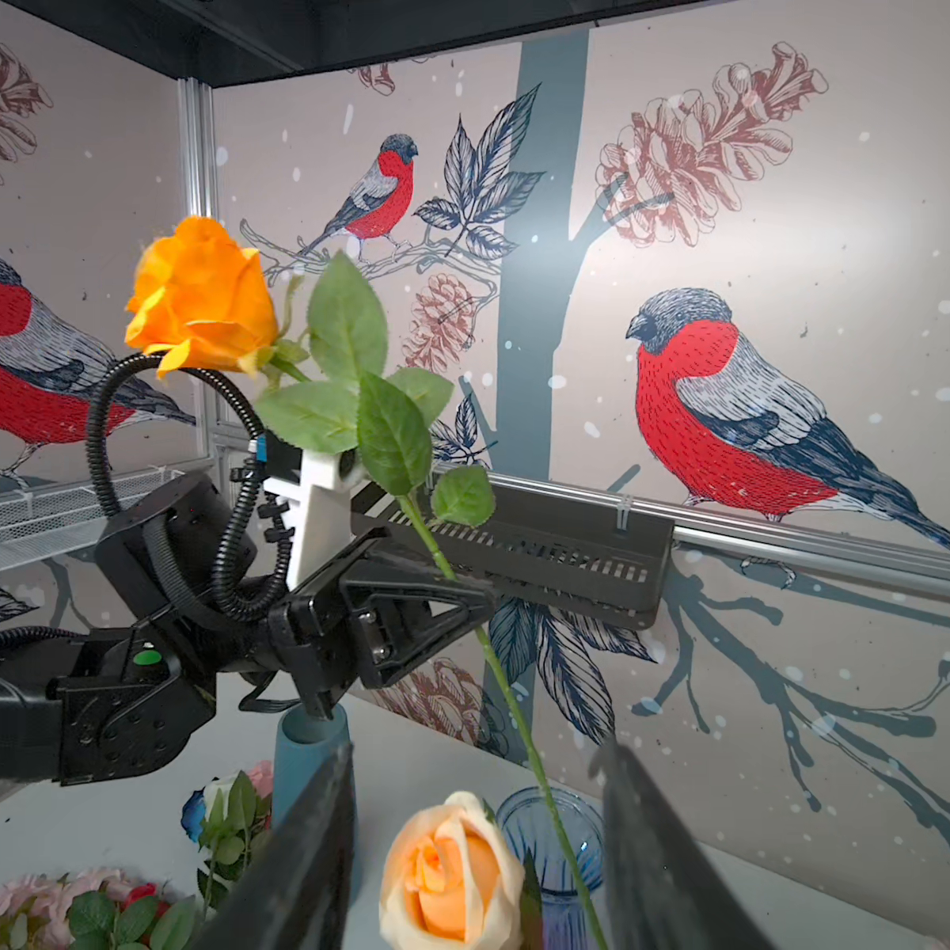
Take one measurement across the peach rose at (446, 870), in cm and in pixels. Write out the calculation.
Physical size ≈ 5.1 cm
Edges: (384, 870), (523, 870)
Size in pixels = 523 - 384 = 139 px
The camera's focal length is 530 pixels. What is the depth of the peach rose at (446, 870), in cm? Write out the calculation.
Depth = focal length * physical size / size in pixels = 530 * 5.1 / 139 = 19.4 cm
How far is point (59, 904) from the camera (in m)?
0.54
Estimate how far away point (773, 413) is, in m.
0.61
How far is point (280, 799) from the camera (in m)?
0.55
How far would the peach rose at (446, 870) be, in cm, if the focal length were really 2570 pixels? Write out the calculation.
Depth = focal length * physical size / size in pixels = 2570 * 5.1 / 139 = 94.3 cm
